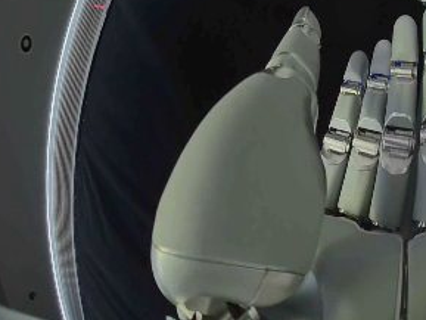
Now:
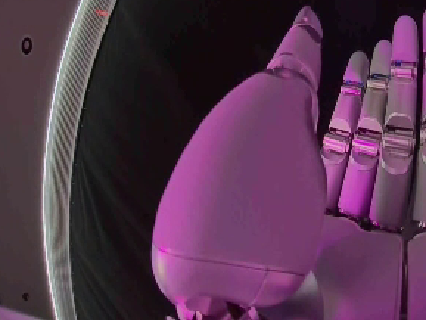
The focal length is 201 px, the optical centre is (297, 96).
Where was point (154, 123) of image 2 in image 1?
[154, 113]
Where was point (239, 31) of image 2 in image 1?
[237, 19]
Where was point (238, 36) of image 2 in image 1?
[235, 23]
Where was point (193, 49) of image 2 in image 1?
[192, 38]
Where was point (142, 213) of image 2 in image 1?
[144, 203]
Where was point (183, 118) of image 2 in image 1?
[183, 107]
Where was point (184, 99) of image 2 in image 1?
[184, 88]
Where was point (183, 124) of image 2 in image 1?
[183, 112]
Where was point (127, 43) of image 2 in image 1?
[125, 36]
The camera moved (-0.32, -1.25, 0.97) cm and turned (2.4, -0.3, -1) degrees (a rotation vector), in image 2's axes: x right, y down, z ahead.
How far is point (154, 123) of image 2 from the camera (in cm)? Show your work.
Match in image 1: (154, 113)
Lens distortion: too large to triangulate
Depth ≈ 69.4 cm
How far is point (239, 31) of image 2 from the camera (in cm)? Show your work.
Match in image 1: (237, 19)
Lens distortion: too large to triangulate
Depth ≈ 66.8 cm
